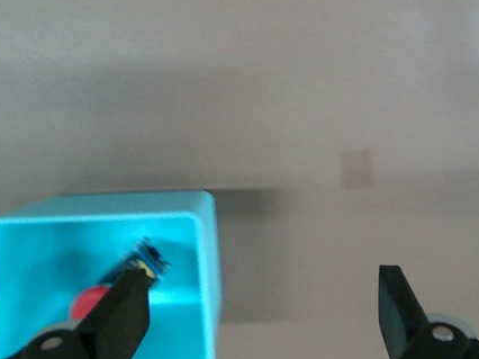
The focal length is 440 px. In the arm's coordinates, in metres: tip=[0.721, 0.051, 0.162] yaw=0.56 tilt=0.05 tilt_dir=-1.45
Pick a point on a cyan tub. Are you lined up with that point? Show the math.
Cyan tub: pixel (41, 253)
Where the gripper would land: (283, 168)
Offset right in the image ≈ -0.184 m
Offset up in the image ≈ -0.058 m
Image right, in the arm's axes = (cos(yaw), sin(yaw)) = (cos(0.56), sin(0.56)) = (0.847, 0.531)
Image up, in the arm's axes = (-sin(yaw), cos(yaw)) = (-0.531, 0.847)
Move = offset right × image right + offset up × image up = -0.184 × (0.847, 0.531) + (-0.058) × (-0.531, 0.847) = (-0.125, -0.147) m
Goal = tip + move = (0.721, 0.051) + (-0.125, -0.147) = (0.596, -0.096) m
Distance to move = √((-0.125)² + (-0.147)²) = 0.193 m
Lined up (within 0.02 m)? 0.193 ≥ 0.02, so no
